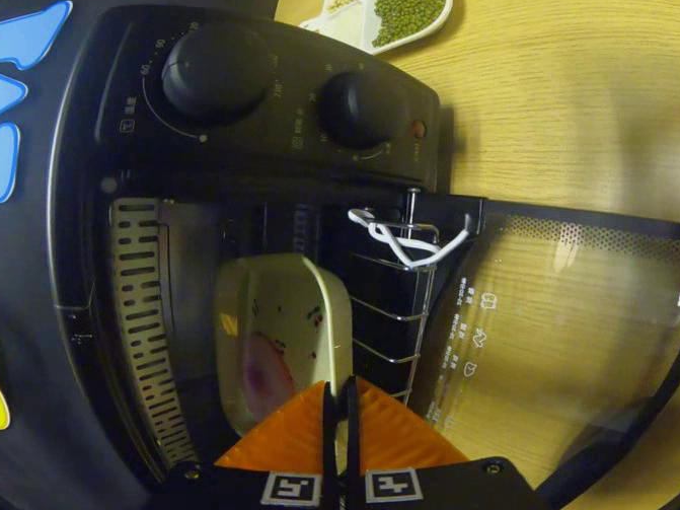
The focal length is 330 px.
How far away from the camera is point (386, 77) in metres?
0.127

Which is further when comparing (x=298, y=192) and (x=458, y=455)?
(x=298, y=192)

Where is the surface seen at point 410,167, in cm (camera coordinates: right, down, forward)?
(3.5, -4.9, 15.3)

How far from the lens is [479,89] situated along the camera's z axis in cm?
15.3

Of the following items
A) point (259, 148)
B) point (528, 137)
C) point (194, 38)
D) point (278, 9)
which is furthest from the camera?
point (278, 9)

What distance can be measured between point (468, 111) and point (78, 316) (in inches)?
8.51

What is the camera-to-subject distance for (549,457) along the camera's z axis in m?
0.123

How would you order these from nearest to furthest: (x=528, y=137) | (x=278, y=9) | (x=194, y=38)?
1. (x=194, y=38)
2. (x=528, y=137)
3. (x=278, y=9)

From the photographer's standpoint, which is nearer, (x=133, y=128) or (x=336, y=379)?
(x=133, y=128)

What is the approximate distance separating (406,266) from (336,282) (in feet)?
0.105

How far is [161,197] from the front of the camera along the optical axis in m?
0.101

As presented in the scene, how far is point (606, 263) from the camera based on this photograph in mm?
112

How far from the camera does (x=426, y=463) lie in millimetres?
73

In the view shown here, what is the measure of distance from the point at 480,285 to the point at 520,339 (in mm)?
41

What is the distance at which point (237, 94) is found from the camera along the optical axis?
86 millimetres

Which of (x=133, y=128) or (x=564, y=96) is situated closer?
(x=133, y=128)

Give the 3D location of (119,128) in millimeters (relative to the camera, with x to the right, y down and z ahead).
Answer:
(-68, -44, 76)

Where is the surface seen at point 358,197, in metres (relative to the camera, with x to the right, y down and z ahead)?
(0.008, -0.029, 0.144)

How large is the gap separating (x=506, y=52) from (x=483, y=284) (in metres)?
0.153

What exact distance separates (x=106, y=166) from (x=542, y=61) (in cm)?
20.2

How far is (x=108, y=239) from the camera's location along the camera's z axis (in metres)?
0.089

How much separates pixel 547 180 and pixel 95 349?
8.17 inches

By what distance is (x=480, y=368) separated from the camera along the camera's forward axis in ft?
0.544
